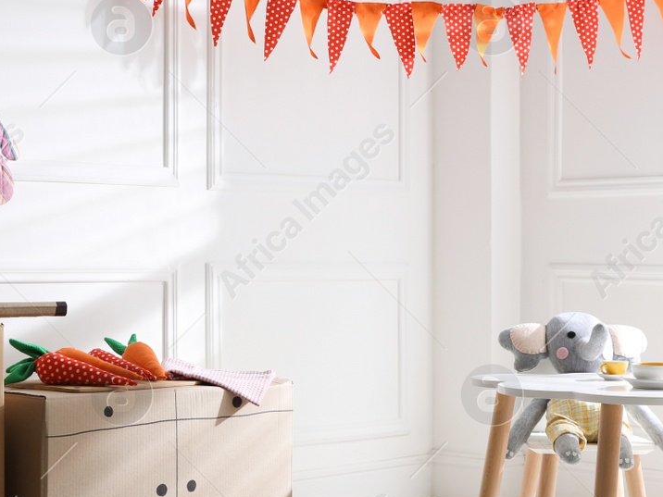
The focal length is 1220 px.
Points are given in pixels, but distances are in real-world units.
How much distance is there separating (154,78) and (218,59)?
0.78 feet

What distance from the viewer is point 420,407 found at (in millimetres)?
4143

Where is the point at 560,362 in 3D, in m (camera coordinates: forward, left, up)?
(3.04, -0.56, -0.28)

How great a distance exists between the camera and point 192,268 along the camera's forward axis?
3502 millimetres

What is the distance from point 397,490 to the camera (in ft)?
13.3

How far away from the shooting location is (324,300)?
385cm

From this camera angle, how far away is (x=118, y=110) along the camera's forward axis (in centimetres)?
332

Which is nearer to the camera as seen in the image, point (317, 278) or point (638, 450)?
point (638, 450)

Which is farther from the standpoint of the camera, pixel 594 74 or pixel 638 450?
pixel 594 74

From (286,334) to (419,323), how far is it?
1.92 feet

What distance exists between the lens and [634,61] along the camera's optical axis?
12.7 ft

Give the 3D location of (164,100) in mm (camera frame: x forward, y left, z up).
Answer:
(3421, 471, 417)

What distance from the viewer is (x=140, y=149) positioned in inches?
133

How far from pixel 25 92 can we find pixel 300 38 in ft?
3.25

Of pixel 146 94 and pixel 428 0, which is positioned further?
pixel 428 0

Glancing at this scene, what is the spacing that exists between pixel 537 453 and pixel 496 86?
1372 millimetres

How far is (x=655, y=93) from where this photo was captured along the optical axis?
3.81 metres

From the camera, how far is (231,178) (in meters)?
3.60

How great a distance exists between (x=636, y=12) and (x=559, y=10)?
0.23 meters

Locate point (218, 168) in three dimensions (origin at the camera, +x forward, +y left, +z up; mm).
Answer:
(3565, 330, 233)

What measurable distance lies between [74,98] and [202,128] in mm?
437
